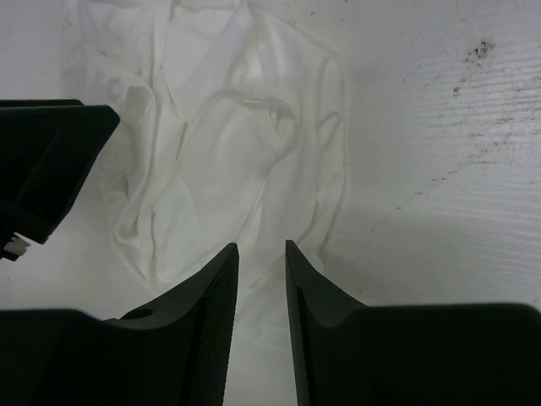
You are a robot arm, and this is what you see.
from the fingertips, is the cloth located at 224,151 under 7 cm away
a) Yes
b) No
b
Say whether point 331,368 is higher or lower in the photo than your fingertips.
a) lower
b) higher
a
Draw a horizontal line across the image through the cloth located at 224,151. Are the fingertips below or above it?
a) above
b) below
b
